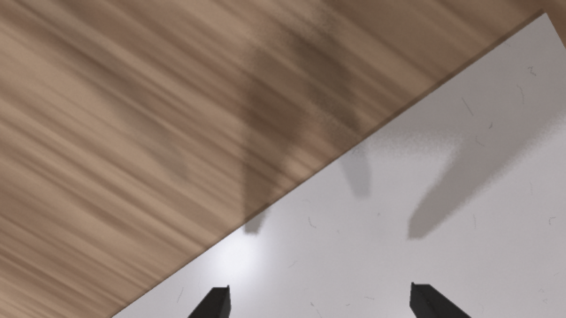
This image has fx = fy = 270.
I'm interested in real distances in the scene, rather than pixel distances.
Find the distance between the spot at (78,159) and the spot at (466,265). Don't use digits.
seven inches
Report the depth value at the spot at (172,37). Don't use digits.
four inches
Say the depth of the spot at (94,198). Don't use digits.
four inches
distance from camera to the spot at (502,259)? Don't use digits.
four inches
